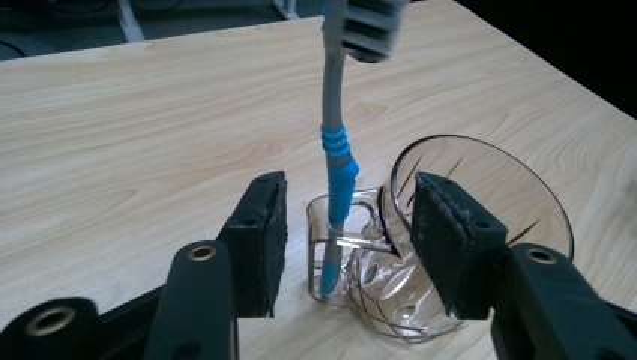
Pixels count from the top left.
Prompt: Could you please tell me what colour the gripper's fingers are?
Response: Black

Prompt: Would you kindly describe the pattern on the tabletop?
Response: The tabletop has a light wood-grain pattern with fine streaks running along it.

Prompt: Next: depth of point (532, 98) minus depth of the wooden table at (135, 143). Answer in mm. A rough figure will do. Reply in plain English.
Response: Point (532, 98) is farther from the camera than the wooden table at (135, 143) by 137 millimeters.

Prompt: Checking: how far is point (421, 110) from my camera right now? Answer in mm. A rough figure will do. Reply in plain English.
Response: As far as I can tell, point (421, 110) is 329 millimeters from the camera.

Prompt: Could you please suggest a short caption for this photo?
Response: Toothbrush in a clear holder between gripper fingers

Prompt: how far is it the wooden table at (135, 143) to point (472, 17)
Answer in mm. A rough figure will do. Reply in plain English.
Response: Measured point to point, the wooden table at (135, 143) and point (472, 17) are 499 millimeters apart.

